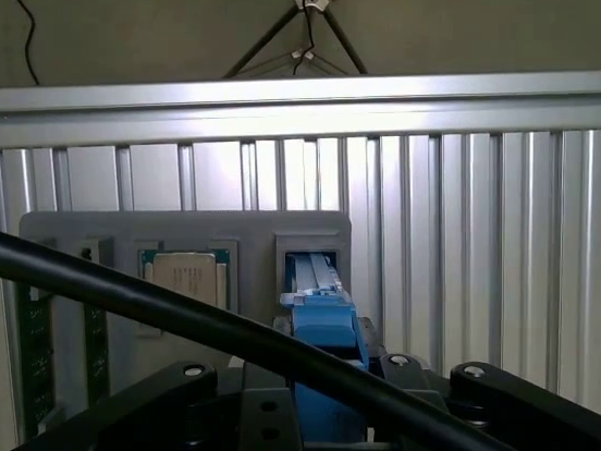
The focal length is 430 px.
Can you tell how far the surface at <387, 99> is from the camera? No need to be exact.
The surface at <387, 99> sits about 0.27 m away.
Give me the depth of the surface at <319, 416>. No need to be exact.
Roughly 0.11 m from the viewpoint.
How far off is the surface at <366, 10> from whoever took this picture? No need to be exact.
The depth is 1.09 m.
